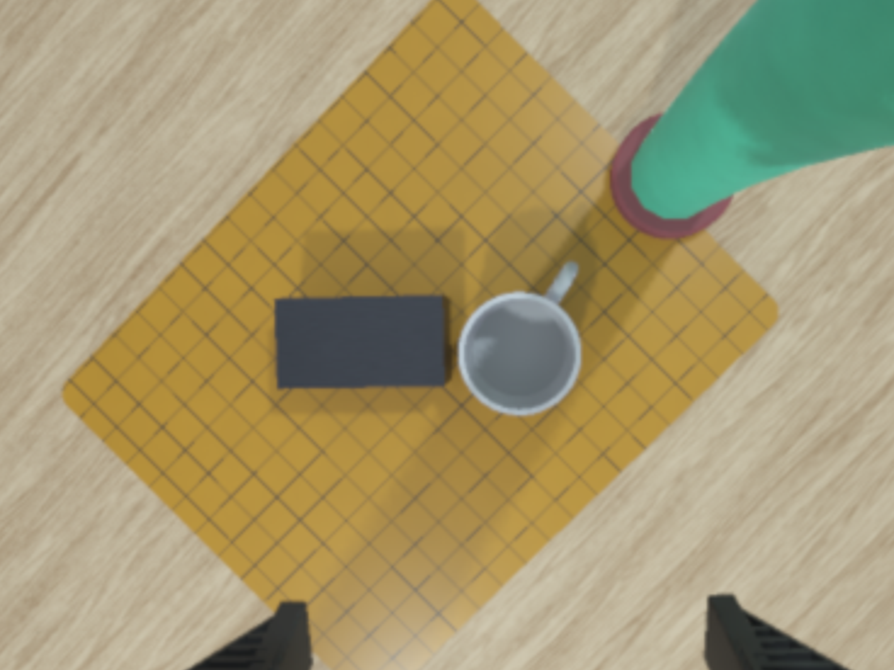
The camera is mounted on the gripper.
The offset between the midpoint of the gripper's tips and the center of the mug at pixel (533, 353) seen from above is 2 inches.
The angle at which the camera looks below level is 85 deg.
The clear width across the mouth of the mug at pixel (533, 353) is 3 inches.
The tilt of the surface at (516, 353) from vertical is 90 deg.
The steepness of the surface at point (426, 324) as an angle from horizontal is 0 deg.
